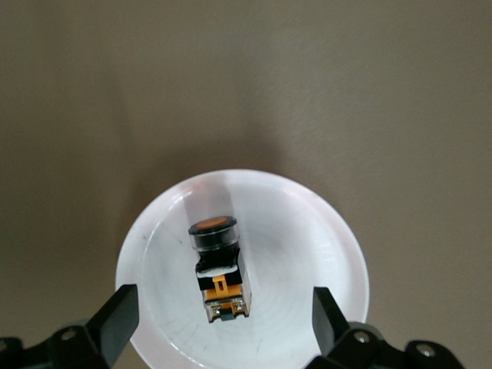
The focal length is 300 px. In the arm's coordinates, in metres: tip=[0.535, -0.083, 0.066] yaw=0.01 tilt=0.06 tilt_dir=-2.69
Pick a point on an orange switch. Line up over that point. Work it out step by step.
Orange switch: pixel (217, 265)
Where the gripper would land: (232, 277)
Offset right in the image: about -0.009 m
Offset up in the image: about 0.007 m
Image right, in the arm's axes = (cos(yaw), sin(yaw)) = (cos(0.01), sin(0.01)) = (1.000, 0.010)
Image up, in the arm's axes = (-sin(yaw), cos(yaw)) = (-0.010, 1.000)
Move = offset right * image right + offset up * image up = -0.009 * (1.000, 0.010) + 0.007 * (-0.010, 1.000) = (-0.009, 0.007) m
Target = tip + move = (0.535, -0.083) + (-0.009, 0.007) = (0.526, -0.076) m
Distance to move = sqrt((-0.009)^2 + 0.007^2) = 0.011 m
Already lined up (within 0.02 m)? 0.011 < 0.02, so yes
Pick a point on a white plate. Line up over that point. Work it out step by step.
White plate: pixel (307, 246)
Where the gripper would land: (232, 277)
Offset right in the image: about 0.052 m
Offset up in the image: about 0.006 m
Image right, in the arm's axes = (cos(yaw), sin(yaw)) = (cos(0.01), sin(0.01)) = (1.000, 0.010)
Image up, in the arm's axes = (-sin(yaw), cos(yaw)) = (-0.010, 1.000)
Move = offset right * image right + offset up * image up = 0.052 * (1.000, 0.010) + 0.006 * (-0.010, 1.000) = (0.052, 0.007) m
Target = tip + move = (0.535, -0.083) + (0.052, 0.007) = (0.587, -0.076) m
Distance to move = sqrt(0.052^2 + 0.007^2) = 0.052 m
Already lined up (within 0.02 m)? 0.052 >= 0.02, so no
